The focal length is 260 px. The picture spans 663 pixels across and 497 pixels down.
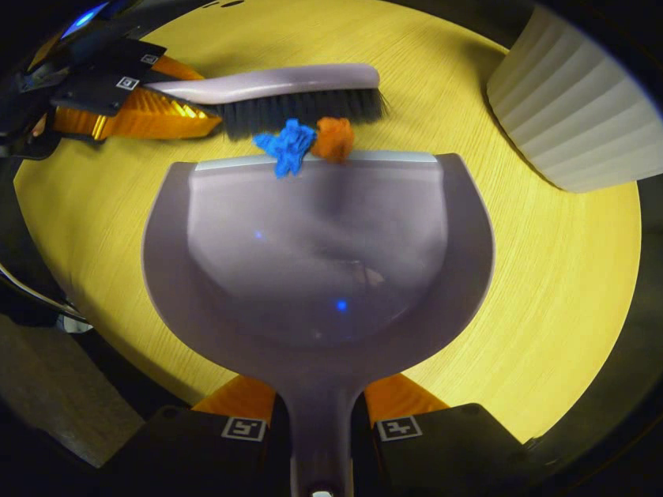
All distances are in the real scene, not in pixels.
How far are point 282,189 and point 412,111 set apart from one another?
0.515 ft

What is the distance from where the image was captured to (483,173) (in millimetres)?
196

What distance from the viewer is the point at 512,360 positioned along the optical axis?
0.556ft

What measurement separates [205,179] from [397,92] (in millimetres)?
210

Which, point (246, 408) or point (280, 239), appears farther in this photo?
point (280, 239)

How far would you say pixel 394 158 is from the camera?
169mm

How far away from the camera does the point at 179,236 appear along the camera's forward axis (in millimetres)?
151

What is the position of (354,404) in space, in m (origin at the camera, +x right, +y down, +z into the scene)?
(0.011, 0.075, 0.088)

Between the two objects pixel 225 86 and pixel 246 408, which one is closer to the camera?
pixel 246 408

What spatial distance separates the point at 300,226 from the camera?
0.165 m

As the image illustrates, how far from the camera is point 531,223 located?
0.189 m

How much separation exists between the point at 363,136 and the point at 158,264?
0.637 ft

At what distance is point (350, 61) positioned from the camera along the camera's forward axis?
0.217 meters

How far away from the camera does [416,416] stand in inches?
2.67

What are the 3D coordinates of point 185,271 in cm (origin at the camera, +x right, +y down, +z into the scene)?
(-9.5, 1.7, 14.5)

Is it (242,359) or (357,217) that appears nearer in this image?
(242,359)

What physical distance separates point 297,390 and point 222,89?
8.16 inches
